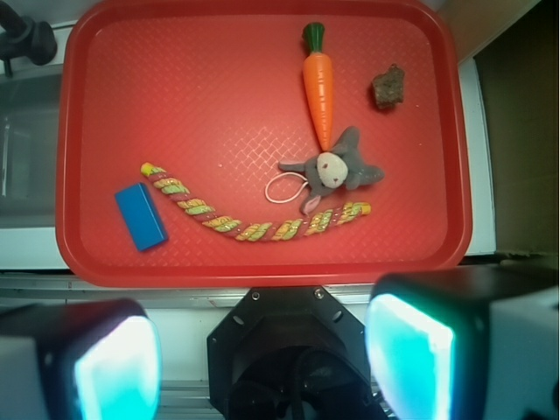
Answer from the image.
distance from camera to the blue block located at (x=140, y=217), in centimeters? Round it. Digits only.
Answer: 28
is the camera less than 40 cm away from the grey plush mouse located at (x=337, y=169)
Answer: yes
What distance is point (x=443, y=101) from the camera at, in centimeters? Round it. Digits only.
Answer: 29
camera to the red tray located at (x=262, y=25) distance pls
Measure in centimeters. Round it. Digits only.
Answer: 30
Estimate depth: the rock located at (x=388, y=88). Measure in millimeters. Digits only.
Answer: 274
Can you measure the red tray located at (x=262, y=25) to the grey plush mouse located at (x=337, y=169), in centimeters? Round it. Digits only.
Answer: 18
